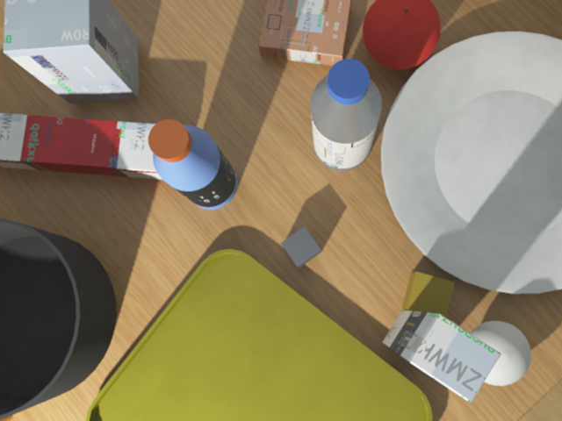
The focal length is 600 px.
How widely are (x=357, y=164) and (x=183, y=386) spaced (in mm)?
272

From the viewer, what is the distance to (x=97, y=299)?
546mm

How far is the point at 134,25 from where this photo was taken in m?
0.639

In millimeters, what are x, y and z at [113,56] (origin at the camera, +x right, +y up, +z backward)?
(-154, 142, -555)

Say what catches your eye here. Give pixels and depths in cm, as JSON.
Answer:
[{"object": "pot", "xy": [9, 318], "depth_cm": 59.7}, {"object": "cube", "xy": [428, 294], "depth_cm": 53.8}, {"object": "bottle", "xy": [344, 116], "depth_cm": 45.3}, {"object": "box", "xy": [443, 351], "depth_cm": 37.5}]

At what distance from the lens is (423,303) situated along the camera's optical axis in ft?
1.763

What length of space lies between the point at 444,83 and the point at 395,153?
0.290ft

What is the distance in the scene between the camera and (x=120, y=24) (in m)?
0.581

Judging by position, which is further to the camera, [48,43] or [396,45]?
[396,45]

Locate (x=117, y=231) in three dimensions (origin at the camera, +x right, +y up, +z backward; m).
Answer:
(-0.165, -0.021, -0.606)

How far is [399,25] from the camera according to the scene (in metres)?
0.545

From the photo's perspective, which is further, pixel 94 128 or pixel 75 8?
pixel 94 128

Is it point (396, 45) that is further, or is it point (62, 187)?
point (62, 187)

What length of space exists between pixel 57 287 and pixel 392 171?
0.350 m

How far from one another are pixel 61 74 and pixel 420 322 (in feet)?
1.265

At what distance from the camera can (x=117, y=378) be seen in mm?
577

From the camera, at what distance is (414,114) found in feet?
1.924

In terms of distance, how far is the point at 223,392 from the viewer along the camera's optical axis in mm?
571
